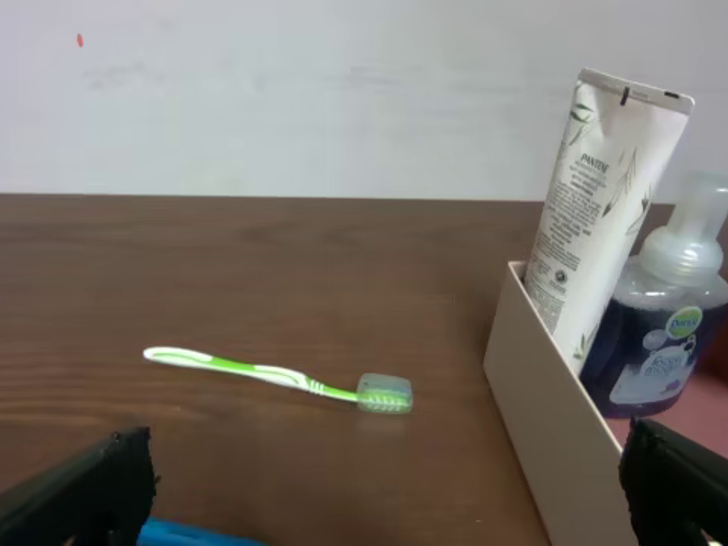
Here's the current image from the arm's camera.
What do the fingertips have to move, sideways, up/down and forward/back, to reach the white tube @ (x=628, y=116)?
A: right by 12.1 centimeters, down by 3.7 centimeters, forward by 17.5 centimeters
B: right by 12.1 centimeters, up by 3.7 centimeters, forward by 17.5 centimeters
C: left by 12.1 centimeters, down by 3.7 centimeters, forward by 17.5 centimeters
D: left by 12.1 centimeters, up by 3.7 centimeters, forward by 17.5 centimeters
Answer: B
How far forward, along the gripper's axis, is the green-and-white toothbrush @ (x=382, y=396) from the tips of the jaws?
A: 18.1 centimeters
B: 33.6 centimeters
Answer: A
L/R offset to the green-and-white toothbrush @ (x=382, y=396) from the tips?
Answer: Right by 0.4 centimeters.
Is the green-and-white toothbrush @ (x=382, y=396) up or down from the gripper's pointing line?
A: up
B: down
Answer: B
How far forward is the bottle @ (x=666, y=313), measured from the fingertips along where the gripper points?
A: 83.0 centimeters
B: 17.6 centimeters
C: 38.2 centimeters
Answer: B
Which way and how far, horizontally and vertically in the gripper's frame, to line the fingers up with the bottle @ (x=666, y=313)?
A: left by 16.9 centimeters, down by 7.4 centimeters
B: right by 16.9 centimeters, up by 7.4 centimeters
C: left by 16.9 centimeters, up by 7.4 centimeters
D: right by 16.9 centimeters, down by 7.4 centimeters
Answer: D
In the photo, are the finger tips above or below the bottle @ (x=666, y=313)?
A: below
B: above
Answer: A
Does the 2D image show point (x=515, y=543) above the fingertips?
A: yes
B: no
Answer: B
